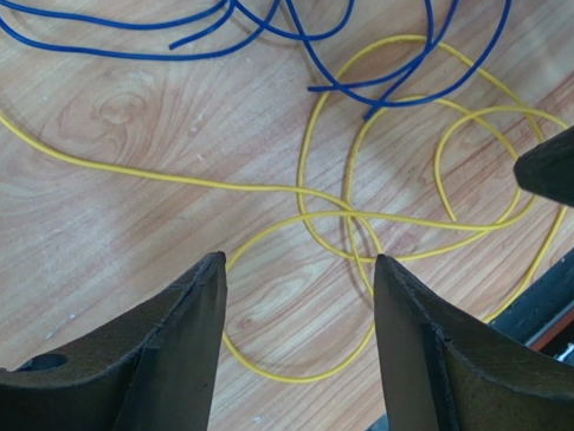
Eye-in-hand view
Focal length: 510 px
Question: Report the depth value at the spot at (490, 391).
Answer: 5.8 centimetres.

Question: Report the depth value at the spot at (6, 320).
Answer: 18.2 centimetres.

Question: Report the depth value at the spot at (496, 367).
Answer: 7.2 centimetres.

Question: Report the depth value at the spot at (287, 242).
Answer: 20.2 centimetres.

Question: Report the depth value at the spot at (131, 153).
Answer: 18.3 centimetres.

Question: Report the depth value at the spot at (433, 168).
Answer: 21.1 centimetres.

